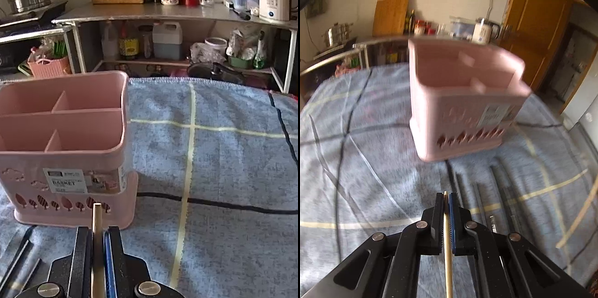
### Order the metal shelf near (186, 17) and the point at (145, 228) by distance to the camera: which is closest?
point at (145, 228)

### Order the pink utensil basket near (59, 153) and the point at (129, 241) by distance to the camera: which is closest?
pink utensil basket near (59, 153)

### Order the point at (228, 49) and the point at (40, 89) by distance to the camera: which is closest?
point at (40, 89)

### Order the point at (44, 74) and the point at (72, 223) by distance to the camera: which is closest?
point at (72, 223)

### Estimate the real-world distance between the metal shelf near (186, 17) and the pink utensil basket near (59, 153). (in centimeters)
104

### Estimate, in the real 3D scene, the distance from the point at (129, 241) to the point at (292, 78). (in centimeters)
129

